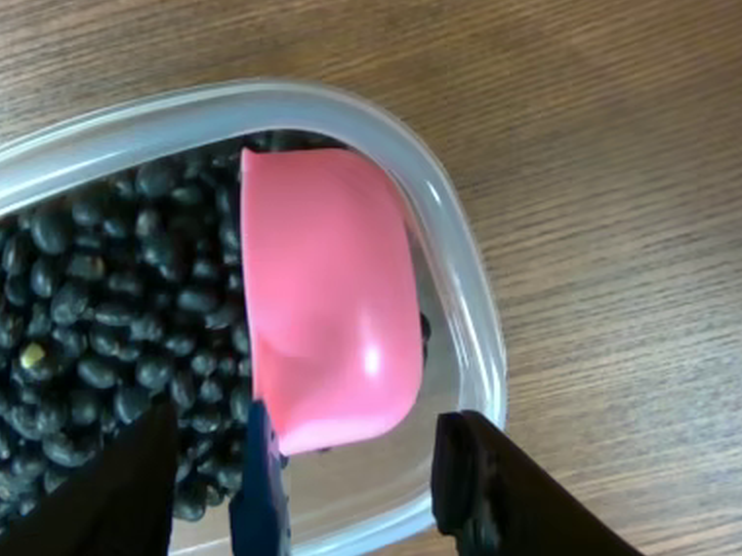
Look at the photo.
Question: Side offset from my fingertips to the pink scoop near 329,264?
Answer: Right by 0.3 cm

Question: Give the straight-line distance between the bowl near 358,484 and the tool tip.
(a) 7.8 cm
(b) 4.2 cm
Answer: a

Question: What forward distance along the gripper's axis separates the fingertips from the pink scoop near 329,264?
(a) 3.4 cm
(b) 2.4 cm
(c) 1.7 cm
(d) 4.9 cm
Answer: d

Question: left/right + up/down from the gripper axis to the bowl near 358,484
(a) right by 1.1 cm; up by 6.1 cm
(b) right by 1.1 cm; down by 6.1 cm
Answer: b

